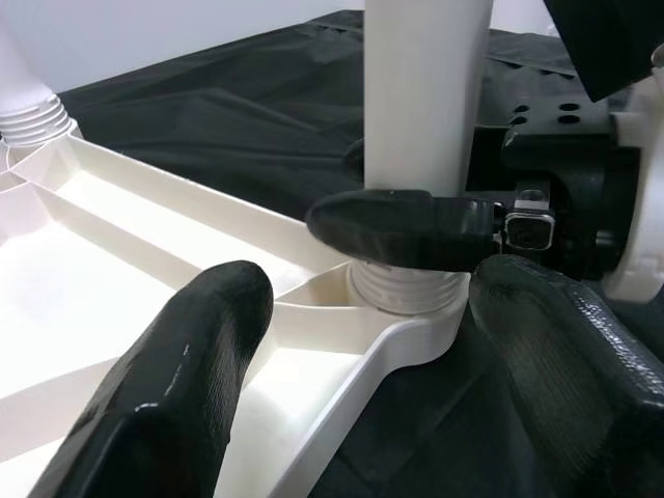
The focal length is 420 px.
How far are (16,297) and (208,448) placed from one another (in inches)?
8.60

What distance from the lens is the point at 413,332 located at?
16.7cm

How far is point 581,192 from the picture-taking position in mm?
115

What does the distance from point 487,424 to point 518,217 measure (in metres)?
0.091

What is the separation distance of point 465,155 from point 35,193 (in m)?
0.265

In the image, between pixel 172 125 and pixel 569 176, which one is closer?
pixel 569 176

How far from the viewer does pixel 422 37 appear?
0.111 metres

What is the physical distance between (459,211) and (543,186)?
0.93 inches

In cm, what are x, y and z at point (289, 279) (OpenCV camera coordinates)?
(-2.3, 1.7, 21.5)

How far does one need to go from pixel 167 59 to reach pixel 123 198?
36.2cm

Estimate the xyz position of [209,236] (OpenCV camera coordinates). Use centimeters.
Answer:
(-7.4, -0.6, 24.9)

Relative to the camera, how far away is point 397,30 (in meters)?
0.112

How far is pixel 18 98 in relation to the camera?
0.930ft

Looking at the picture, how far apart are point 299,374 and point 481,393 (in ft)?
0.247

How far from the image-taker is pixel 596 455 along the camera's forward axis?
0.060 meters

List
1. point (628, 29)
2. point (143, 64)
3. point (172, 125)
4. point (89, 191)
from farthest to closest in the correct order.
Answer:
1. point (143, 64)
2. point (172, 125)
3. point (89, 191)
4. point (628, 29)

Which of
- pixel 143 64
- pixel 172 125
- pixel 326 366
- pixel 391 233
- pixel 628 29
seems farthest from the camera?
pixel 143 64

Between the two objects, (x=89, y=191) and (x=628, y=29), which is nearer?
(x=628, y=29)

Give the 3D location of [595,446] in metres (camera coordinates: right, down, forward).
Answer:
(0.038, 0.029, 0.060)

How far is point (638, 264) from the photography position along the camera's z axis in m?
0.109

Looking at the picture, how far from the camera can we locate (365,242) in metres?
0.131

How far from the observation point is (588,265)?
0.120 meters
